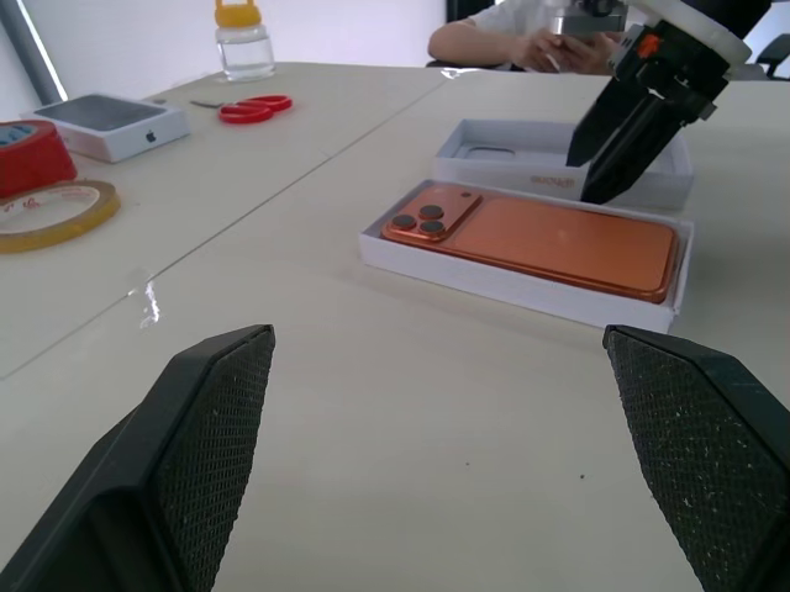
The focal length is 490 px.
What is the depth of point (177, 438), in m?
0.062
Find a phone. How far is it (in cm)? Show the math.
Position in the image: (475, 222)
Edges: (402, 208), (674, 267)
Size in pixels = sqrt((674 - 402)^2 + (267 - 208)^2) = 278 px
Physical size ≈ 15.7 cm
Distance from the camera = focal length * physical size / size in pixels = 490 * 15.7 / 278 = 27.7 cm
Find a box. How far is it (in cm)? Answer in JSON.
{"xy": [514, 151], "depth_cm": 41.4}
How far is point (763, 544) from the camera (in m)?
0.061
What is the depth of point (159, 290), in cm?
29.7
